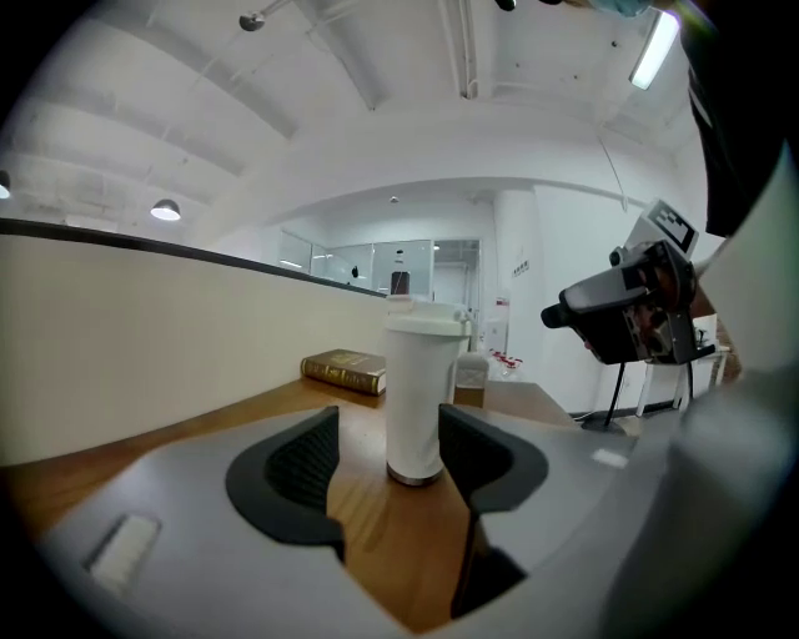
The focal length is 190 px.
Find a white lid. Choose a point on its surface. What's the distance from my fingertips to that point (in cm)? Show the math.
Where the fingertips would meet: at (410, 403), depth ≈ 11.0 cm
White lid: at (408, 316), depth ≈ 15.2 cm
Forward = object depth − fingertip depth = 15.2 − 11.0 = 4.2 cm
Right of the fingertips ≈ 0.1 cm
Down from the fingertips ≈ -5.4 cm
Straight-line distance = √(forward² + right² + down²) = √(4.2² + 0.1² + (-5.4)²) = 6.8 cm
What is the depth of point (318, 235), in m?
3.629
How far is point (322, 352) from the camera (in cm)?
53.4
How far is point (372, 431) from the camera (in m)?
0.259
